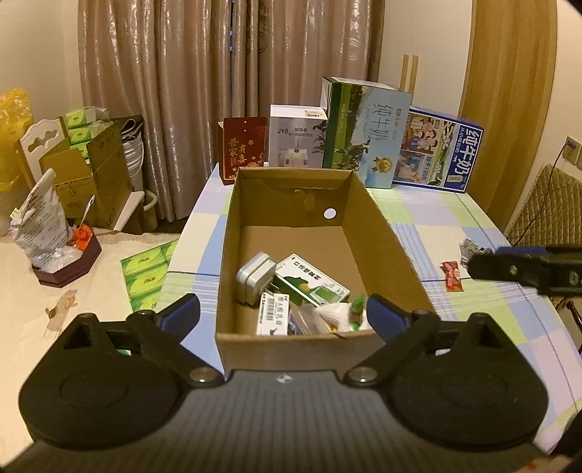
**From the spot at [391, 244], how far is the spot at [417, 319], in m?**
0.269 metres.

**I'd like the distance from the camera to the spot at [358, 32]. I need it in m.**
1.187 metres.

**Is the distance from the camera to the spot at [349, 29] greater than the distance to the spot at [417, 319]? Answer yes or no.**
Yes.

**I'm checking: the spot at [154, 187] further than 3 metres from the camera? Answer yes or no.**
No.

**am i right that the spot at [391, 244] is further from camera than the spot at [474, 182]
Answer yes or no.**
No.

